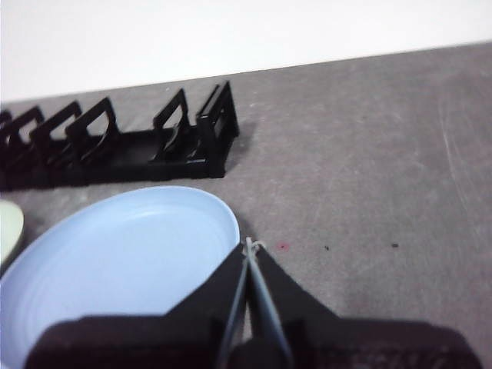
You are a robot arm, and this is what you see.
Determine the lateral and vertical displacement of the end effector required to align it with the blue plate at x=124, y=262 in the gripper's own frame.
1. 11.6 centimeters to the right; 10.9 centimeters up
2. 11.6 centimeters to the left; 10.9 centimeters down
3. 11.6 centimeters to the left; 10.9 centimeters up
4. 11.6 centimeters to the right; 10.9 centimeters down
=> 2. 11.6 centimeters to the left; 10.9 centimeters down
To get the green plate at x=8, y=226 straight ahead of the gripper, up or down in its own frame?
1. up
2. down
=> 2. down
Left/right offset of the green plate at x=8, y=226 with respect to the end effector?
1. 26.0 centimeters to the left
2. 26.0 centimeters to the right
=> 1. 26.0 centimeters to the left
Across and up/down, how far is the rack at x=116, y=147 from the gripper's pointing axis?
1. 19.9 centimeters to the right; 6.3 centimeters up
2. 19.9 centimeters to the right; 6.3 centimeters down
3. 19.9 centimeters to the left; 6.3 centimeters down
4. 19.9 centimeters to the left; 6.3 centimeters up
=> 3. 19.9 centimeters to the left; 6.3 centimeters down
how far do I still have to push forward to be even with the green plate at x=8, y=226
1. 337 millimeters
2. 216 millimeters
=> 2. 216 millimeters
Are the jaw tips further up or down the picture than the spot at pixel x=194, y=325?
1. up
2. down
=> 1. up
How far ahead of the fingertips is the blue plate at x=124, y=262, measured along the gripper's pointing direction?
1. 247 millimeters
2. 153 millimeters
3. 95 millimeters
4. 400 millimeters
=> 2. 153 millimeters
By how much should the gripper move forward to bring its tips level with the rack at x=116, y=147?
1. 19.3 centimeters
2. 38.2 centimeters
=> 2. 38.2 centimeters
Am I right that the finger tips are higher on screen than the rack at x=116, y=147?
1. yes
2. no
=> 2. no
